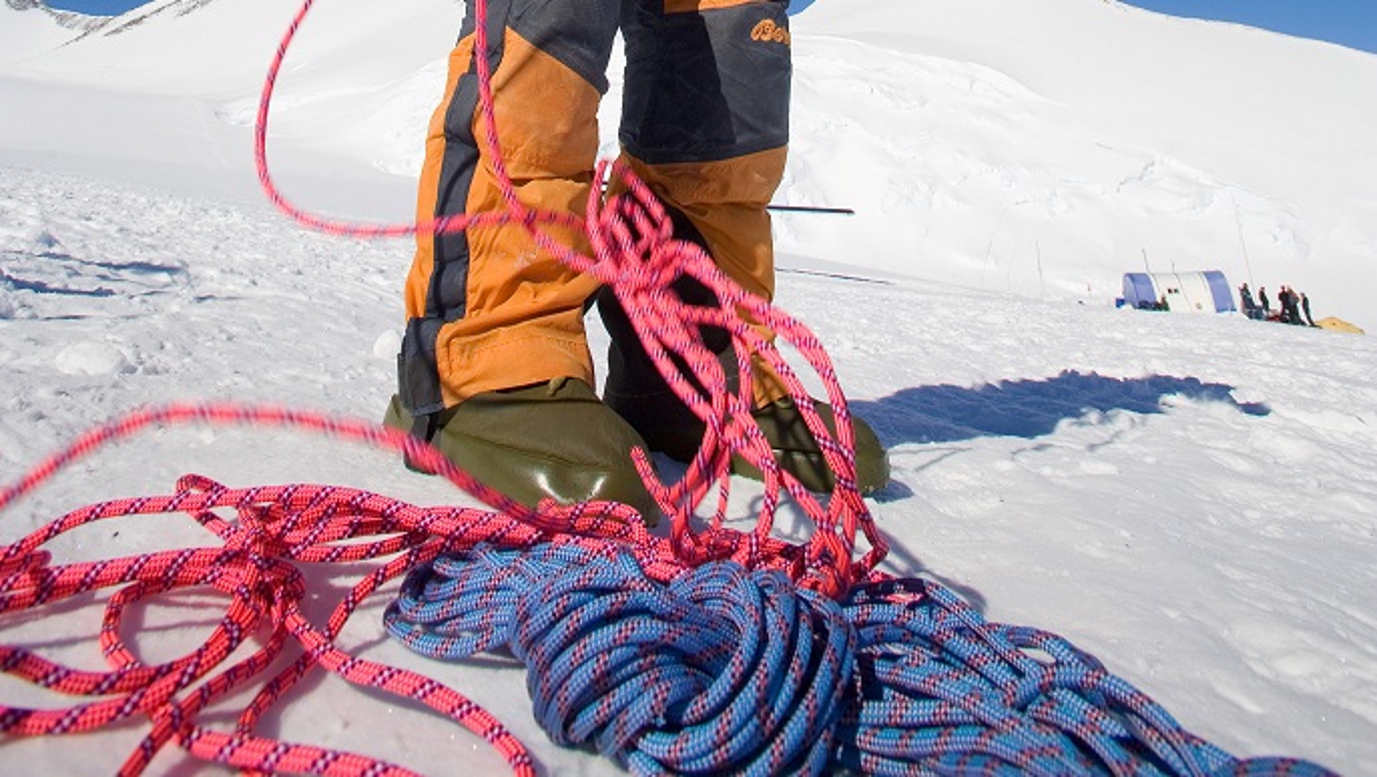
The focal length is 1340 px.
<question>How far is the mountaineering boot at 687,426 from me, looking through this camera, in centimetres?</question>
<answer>160.5cm</answer>
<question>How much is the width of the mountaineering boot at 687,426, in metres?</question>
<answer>0.157m</answer>
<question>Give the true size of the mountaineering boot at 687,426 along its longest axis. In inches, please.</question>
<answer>14.6in</answer>
